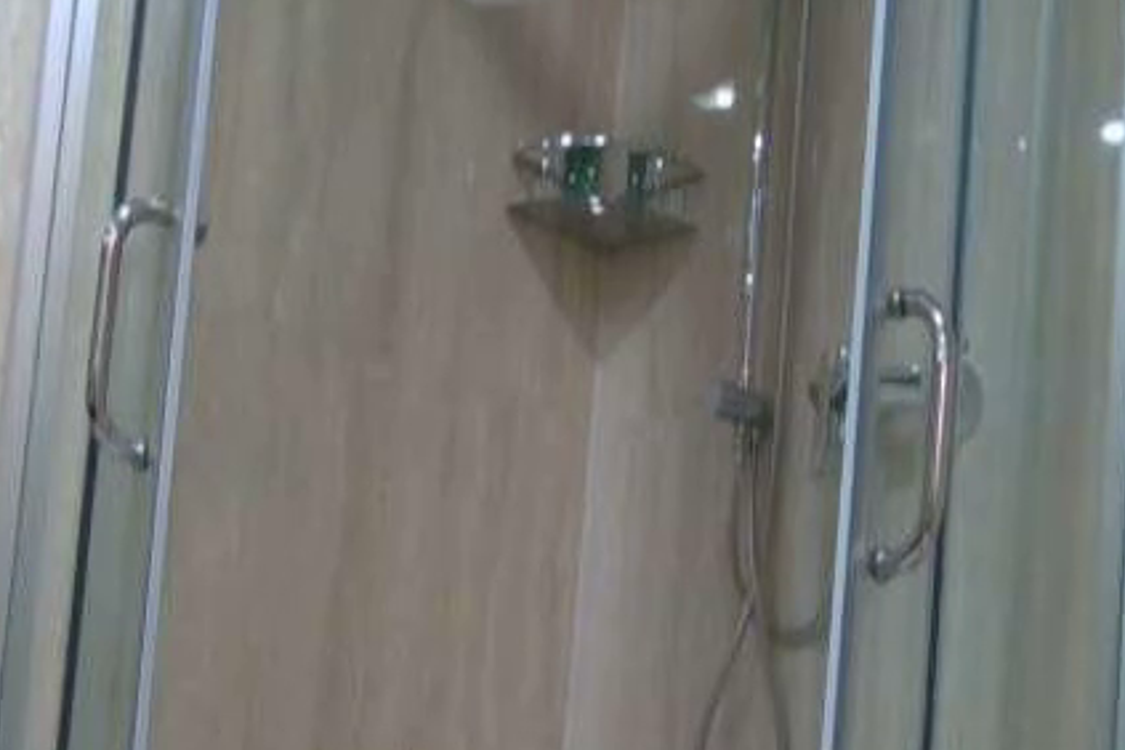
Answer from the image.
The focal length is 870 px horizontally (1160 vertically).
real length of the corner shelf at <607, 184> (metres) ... 0.27
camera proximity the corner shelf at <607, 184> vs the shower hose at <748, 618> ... shower hose
